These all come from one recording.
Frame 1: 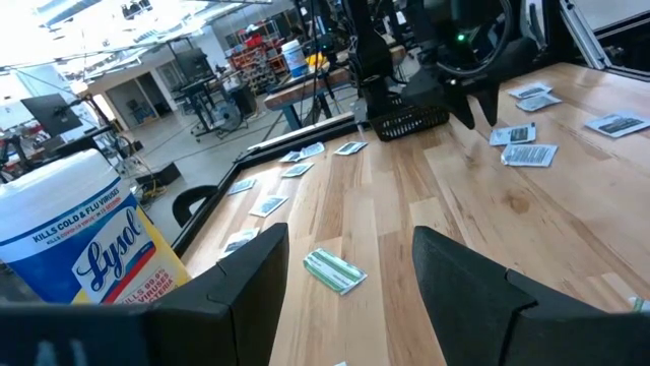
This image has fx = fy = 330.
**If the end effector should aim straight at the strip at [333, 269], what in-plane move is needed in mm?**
4 mm to the left and 158 mm down

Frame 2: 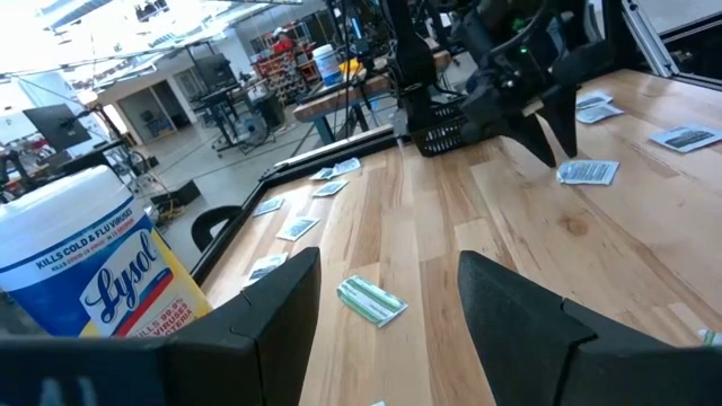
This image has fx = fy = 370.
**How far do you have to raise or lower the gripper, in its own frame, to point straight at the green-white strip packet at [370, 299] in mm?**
158 mm down

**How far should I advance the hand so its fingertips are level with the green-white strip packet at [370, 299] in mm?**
Roughly 217 mm

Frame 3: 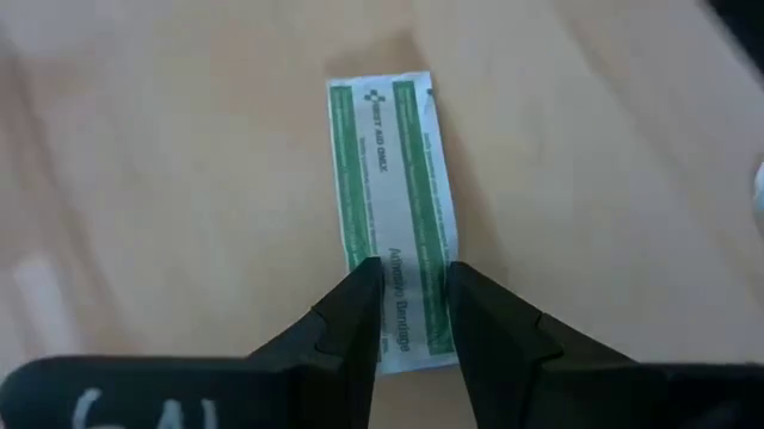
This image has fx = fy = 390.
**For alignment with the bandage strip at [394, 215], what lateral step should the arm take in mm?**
7 mm to the left

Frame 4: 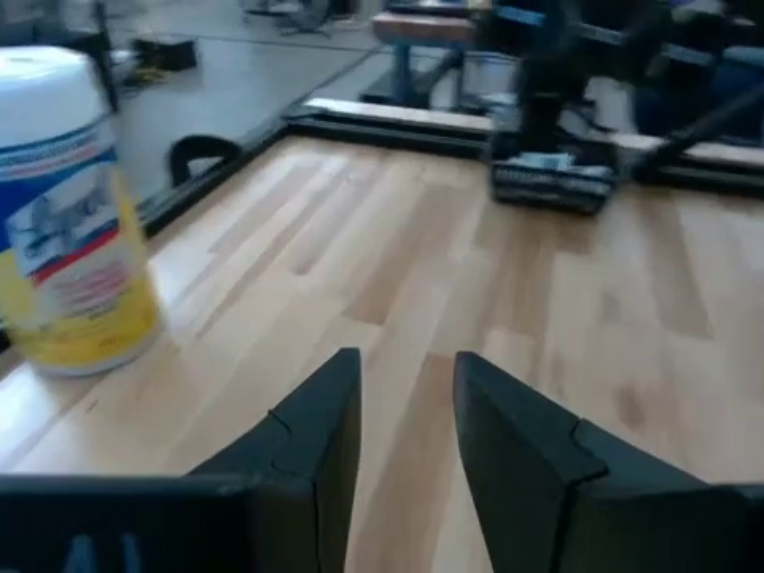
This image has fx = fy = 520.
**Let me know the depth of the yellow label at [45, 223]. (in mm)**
Roughly 323 mm

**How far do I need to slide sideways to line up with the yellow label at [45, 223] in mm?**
215 mm to the left

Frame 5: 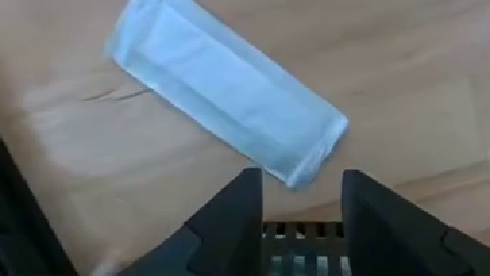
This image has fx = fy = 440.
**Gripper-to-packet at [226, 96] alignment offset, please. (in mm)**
26 mm to the left and 7 mm up

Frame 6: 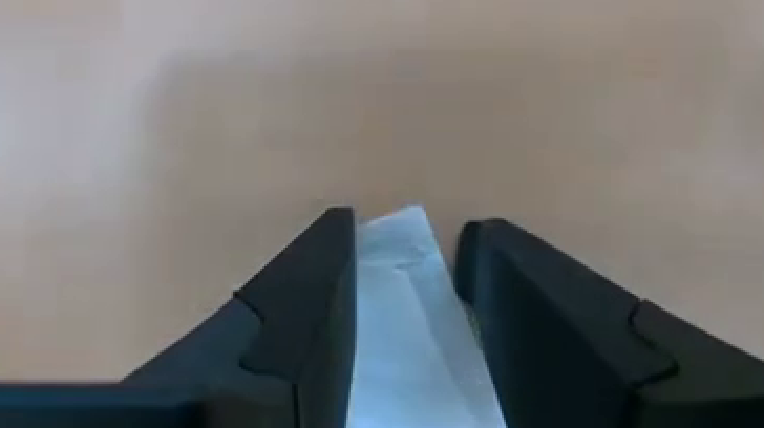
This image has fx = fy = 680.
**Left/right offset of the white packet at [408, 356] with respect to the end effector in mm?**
3 mm to the left

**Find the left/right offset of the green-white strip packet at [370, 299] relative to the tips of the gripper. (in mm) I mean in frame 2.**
4 mm to the left

